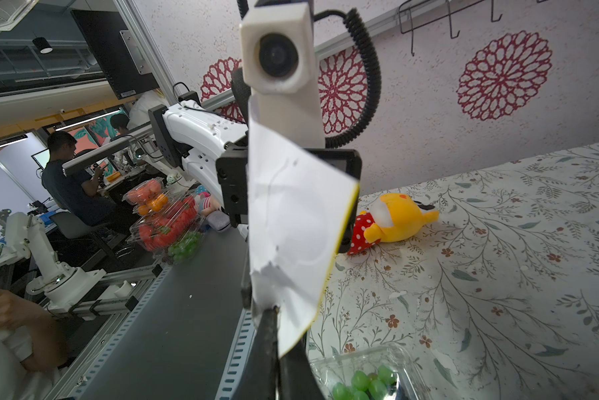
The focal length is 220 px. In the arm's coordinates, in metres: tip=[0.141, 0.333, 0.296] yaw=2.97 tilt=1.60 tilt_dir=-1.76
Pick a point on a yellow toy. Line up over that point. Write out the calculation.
Yellow toy: at (396, 217)
Where the gripper would land: (278, 323)
Error right in the image ≈ 0.164 m
Error up in the image ≈ 0.302 m
Image right, in the arm's axes = (cos(yaw), sin(yaw)) = (cos(2.97), sin(2.97)) = (-0.985, 0.171)
Image up, in the arm's axes = (-sin(yaw), cos(yaw)) = (-0.171, -0.985)
Move = error right × image right + error up × image up = 0.164 × (-0.985, 0.171) + 0.302 × (-0.171, -0.985) = (-0.213, -0.269) m
New position = tip + move = (0.141, 0.333) + (-0.213, -0.269) = (-0.072, 0.064) m
Distance to move = √((-0.213)² + (-0.269)²) = 0.343 m
Lined up before the move (within 0.02 m)? 0.343 ≥ 0.02, so no
